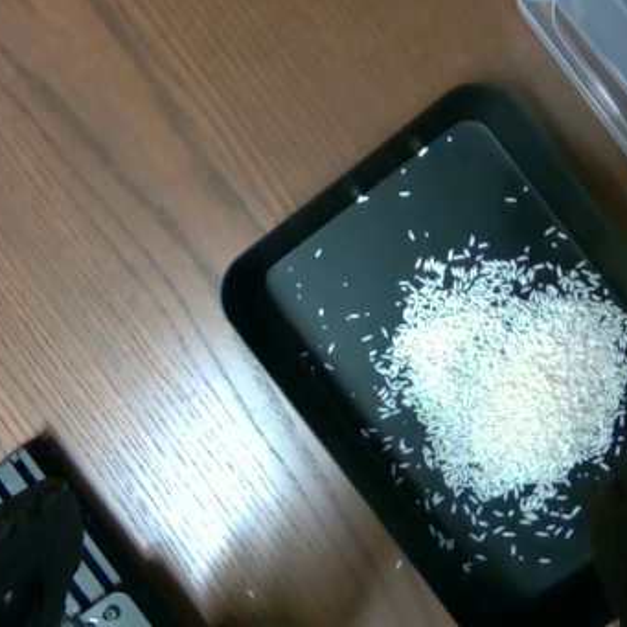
end effector to the black tray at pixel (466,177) axial - 11 inches
L/R of the black tray w.r.t. gripper - right
